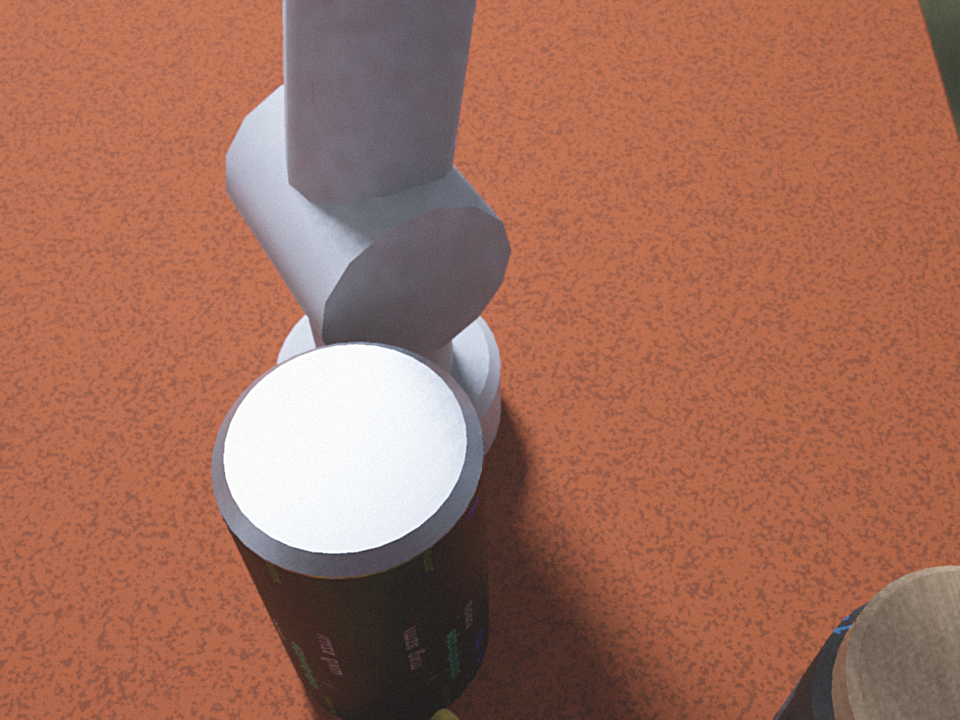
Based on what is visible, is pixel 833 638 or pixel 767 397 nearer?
pixel 833 638

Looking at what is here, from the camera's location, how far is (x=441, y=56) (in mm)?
251

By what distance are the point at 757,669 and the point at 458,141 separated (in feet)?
0.891

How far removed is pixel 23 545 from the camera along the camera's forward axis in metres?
0.369

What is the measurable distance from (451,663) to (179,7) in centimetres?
40.2

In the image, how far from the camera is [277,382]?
26.0 centimetres

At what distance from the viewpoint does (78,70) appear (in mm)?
523

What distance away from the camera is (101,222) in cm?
46.1

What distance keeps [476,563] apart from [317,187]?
10.9 cm

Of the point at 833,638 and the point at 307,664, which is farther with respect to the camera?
the point at 307,664

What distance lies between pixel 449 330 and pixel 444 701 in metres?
0.115

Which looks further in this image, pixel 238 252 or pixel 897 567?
pixel 238 252

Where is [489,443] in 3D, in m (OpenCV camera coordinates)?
(0.003, 0.031, 0.382)

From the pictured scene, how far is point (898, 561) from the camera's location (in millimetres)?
360

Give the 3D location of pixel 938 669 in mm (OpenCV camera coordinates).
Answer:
(91, 61, 206)

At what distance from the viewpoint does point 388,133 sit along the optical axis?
0.853ft

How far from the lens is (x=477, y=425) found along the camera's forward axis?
255 millimetres

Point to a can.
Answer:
(363,525)
